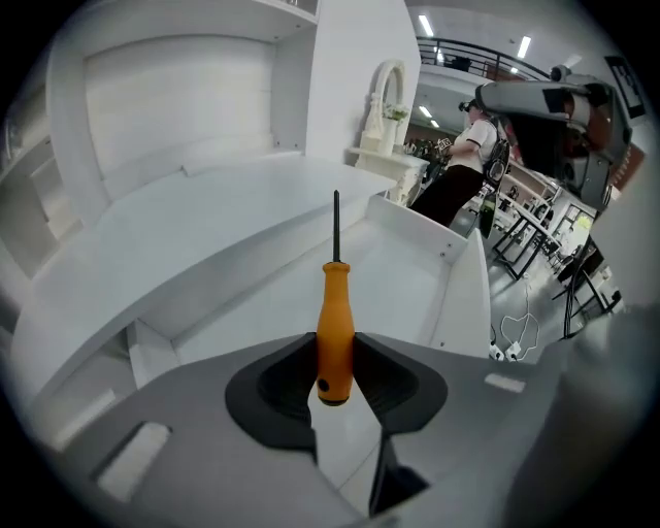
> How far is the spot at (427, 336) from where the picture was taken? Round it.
0.22 meters
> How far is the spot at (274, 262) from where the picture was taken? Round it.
0.26 meters
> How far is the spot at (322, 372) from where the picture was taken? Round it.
0.09 meters
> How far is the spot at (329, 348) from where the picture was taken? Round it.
0.09 meters
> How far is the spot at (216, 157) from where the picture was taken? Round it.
0.41 meters
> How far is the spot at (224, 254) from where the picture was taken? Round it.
0.14 meters
